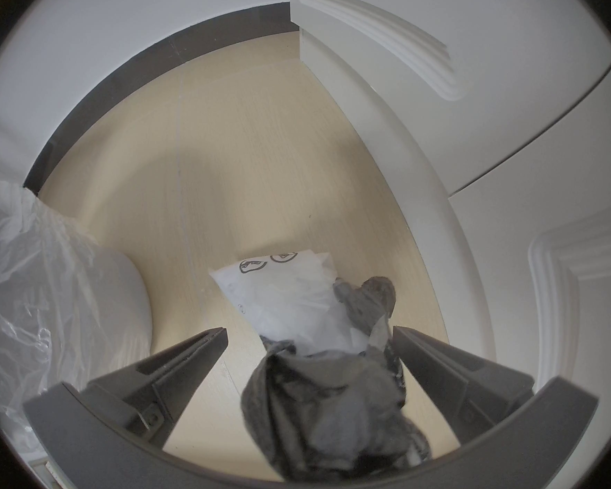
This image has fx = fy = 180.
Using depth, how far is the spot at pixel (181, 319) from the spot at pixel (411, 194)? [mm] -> approximately 303 mm
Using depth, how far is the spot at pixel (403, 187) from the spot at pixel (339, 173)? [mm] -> approximately 80 mm
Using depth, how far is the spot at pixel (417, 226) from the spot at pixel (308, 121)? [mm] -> approximately 208 mm
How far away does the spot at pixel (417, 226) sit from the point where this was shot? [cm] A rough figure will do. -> approximately 18 cm
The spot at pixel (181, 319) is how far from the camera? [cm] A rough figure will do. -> approximately 18 cm
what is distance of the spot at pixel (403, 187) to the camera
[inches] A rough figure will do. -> approximately 7 in
